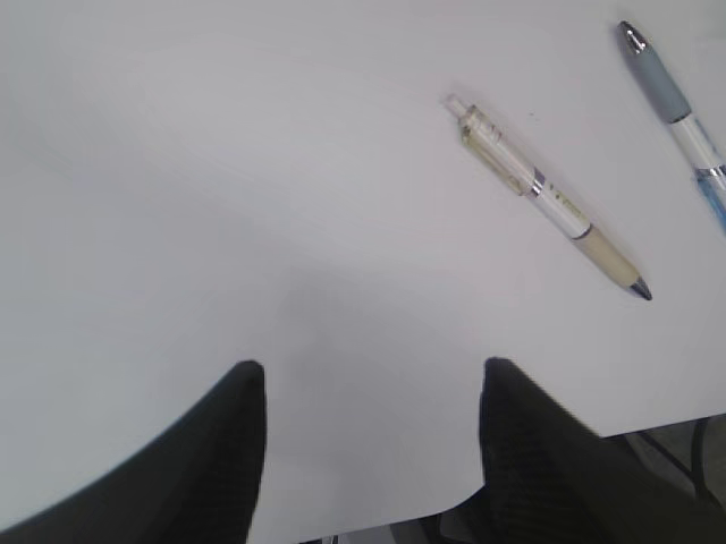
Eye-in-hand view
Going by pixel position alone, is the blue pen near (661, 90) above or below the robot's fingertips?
In the image, the blue pen near (661, 90) is above the robot's fingertips.
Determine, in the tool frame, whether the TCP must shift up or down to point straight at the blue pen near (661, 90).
To aim directly at the blue pen near (661, 90), the end effector must shift, in its own frame, up.
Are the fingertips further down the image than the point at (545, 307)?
Yes.
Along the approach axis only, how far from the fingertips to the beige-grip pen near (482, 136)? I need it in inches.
The beige-grip pen near (482, 136): 6.5 inches.
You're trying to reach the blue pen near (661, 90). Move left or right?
My answer: right.
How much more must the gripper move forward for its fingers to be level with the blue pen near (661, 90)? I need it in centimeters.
Around 18.8 centimeters to go.
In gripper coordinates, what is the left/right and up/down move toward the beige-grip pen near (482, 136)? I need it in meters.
Shift 0.053 meters to the right and 0.029 meters up.
